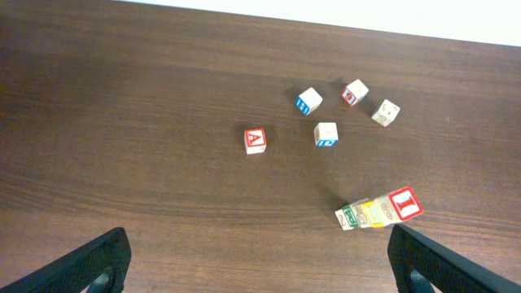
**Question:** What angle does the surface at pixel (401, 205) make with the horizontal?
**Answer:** 2 degrees

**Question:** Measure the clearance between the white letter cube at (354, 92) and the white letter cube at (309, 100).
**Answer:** 2.1 in

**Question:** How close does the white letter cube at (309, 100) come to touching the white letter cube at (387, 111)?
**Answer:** 3.9 in

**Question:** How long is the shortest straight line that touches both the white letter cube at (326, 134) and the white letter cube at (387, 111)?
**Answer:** 3.3 in

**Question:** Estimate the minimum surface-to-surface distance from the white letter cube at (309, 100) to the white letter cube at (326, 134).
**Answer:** 1.1 in

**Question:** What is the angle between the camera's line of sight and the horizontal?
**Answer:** 68 degrees

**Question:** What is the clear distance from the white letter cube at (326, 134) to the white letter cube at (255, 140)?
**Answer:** 3.5 in

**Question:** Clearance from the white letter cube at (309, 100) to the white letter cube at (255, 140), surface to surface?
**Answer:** 3.4 in

